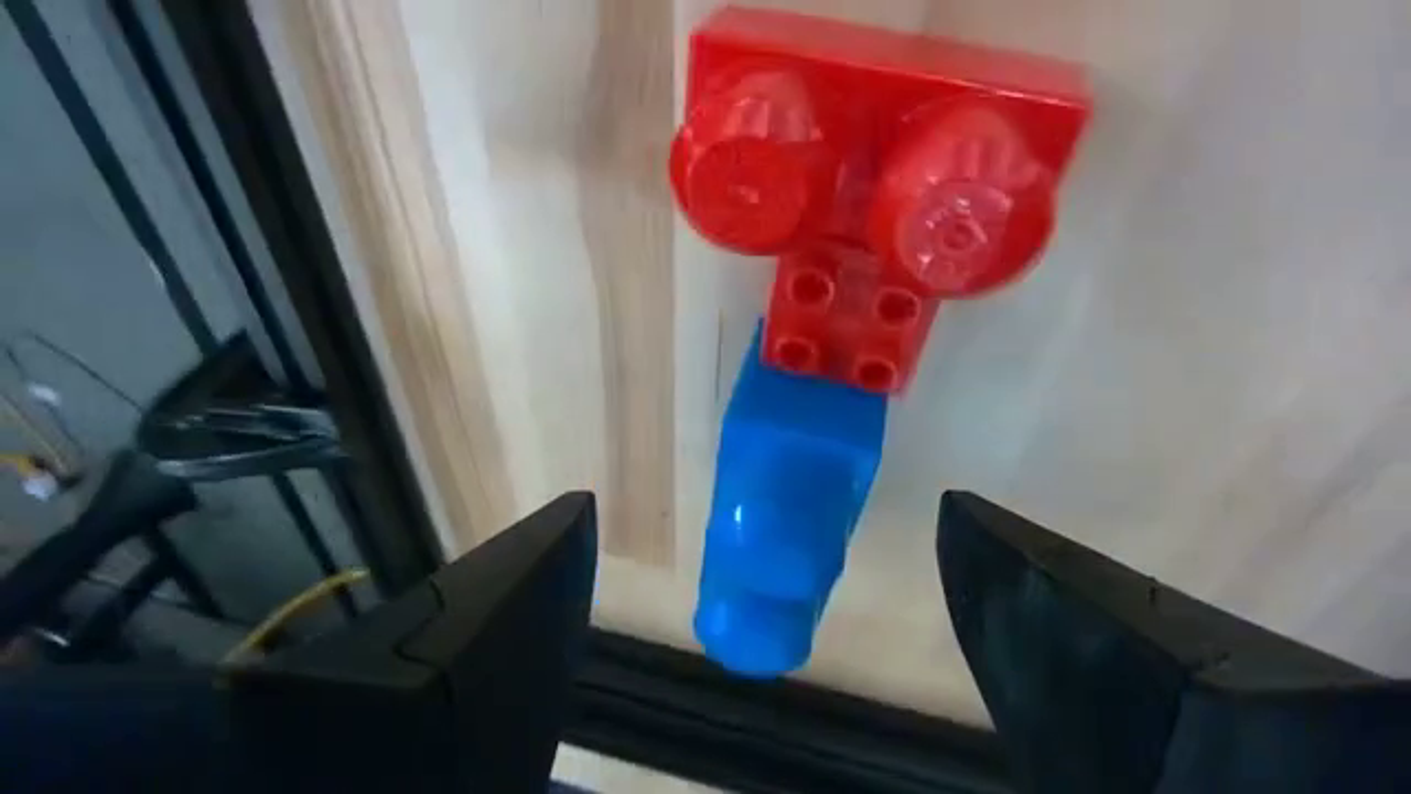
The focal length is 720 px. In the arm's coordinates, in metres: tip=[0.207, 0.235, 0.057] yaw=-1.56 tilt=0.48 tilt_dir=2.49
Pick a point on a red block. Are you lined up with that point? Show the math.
Red block: pixel (876, 188)
Spot straight below the gripper: (830, 358)
Error right in the image ≈ 0.004 m
Error up in the image ≈ 0.039 m
Image right, in the arm's axes = (cos(yaw), sin(yaw)) = (cos(-1.56), sin(-1.56)) = (0.011, -1.000)
Image up, in the arm's axes = (-sin(yaw), cos(yaw)) = (1.000, 0.011)
Move = error right × image right + error up × image up = 0.004 × (0.011, -1.000) + 0.039 × (1.000, 0.011) = (0.039, -0.004) m
New position = tip + move = (0.207, 0.235) + (0.039, -0.004) = (0.246, 0.231) m
Length of the move = √(0.039² + (-0.004)²) = 0.039 m
Lined up (within 0.02 m)? 0.039 ≥ 0.02, so no
